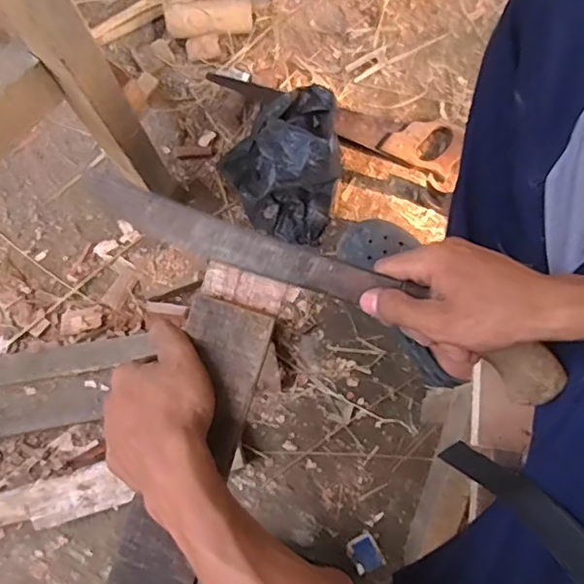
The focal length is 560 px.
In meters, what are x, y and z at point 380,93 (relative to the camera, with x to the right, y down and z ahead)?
(0.143, -0.320, 0.903)

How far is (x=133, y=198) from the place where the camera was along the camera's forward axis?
38.3 cm

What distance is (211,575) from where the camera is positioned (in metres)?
0.300

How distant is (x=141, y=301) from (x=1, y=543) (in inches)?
13.96

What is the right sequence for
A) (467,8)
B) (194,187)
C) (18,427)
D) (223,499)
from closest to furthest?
1. (223,499)
2. (18,427)
3. (194,187)
4. (467,8)

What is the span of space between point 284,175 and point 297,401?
30.7cm

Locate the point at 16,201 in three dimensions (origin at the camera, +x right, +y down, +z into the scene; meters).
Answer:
(-0.409, -0.135, 0.833)

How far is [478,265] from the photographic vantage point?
35.8 cm

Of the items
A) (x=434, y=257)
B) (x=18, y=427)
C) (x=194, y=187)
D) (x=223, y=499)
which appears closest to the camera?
(x=223, y=499)

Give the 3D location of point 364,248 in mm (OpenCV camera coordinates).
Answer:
(99, -59, 767)

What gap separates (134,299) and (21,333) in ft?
0.512

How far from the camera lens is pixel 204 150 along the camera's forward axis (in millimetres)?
871

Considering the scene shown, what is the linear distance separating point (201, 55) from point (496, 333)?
0.745 meters

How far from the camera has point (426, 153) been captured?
88.2 cm

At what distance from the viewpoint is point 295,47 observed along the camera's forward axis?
914mm

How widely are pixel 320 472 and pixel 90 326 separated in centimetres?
37.0

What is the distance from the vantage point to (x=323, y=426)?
30.28 inches

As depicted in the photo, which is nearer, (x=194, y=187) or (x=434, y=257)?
(x=434, y=257)

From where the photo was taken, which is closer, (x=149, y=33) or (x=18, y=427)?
(x=18, y=427)

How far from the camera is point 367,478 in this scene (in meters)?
0.756

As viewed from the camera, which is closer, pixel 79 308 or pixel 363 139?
pixel 79 308

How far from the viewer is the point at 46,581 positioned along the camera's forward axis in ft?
2.291

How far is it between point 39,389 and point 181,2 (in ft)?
2.022
